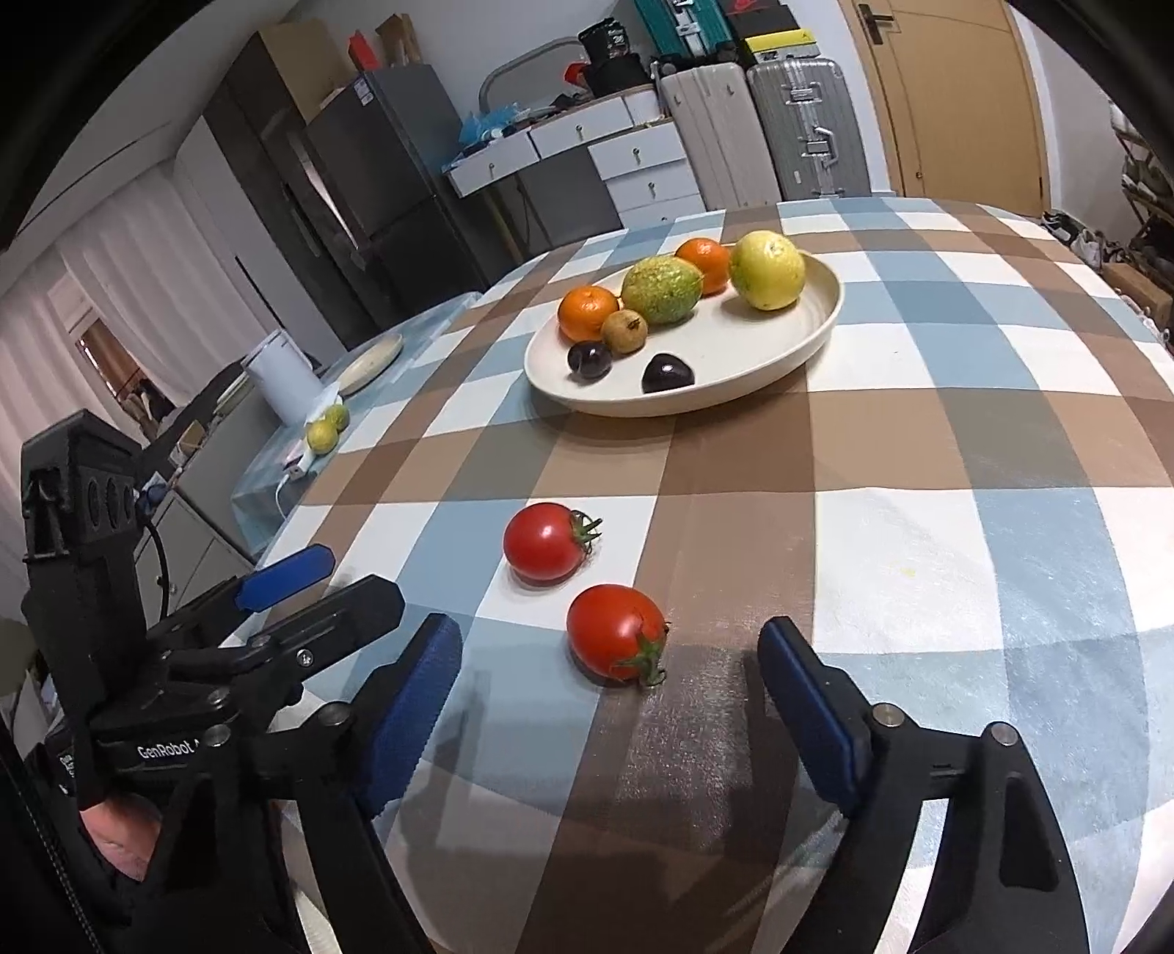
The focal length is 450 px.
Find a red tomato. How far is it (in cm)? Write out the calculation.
Pixel: (617, 630)
Endpoints: (608, 677), (628, 587)
Size in pixels = √((628 − 608)² + (677 − 587)²) = 92 px
Actual size ≈ 2.8 cm
Distance from the camera = focal length × actual size / size in pixels = 450 × 2.8 / 92 = 13.7 cm
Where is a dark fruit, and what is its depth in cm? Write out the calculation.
Pixel: (666, 372)
Endpoints: (643, 375), (689, 366)
Size in pixels = √((689 − 643)² + (375 − 366)²) = 47 px
Actual size ≈ 2.3 cm
Distance from the camera = focal length × actual size / size in pixels = 450 × 2.3 / 47 = 22.0 cm
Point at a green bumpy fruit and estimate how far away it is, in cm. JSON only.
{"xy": [662, 286], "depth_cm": 24.7}
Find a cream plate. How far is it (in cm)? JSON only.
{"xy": [739, 349], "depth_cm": 23.2}
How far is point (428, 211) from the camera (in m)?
1.61
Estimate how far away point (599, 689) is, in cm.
14.0
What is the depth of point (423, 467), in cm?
28.1
